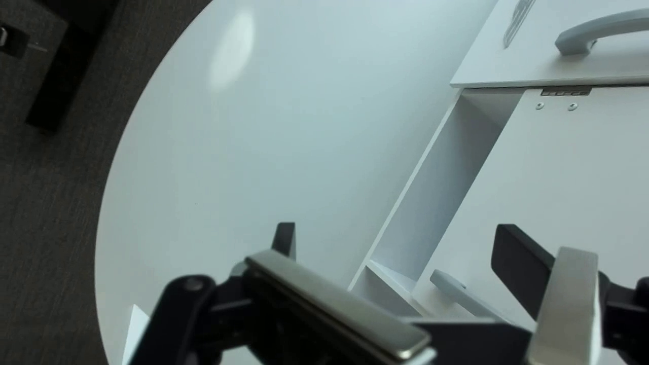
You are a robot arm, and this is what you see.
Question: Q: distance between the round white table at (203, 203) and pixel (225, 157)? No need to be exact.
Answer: 6 cm

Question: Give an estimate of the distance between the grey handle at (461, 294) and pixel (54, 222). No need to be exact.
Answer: 118 cm

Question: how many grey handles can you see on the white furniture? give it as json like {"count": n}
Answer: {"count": 2}

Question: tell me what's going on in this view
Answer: a black gripper with metallic parts is held over a white table with a curved edge. on the right there's a white cabinet-like unit with handles and a partly open compartment. the floor in the upper left is dark.

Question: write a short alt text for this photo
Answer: a black gripper above a curved white table beside a white storage unit.

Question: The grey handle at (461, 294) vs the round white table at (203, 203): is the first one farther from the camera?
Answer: Nope

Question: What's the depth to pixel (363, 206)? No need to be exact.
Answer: 53 cm

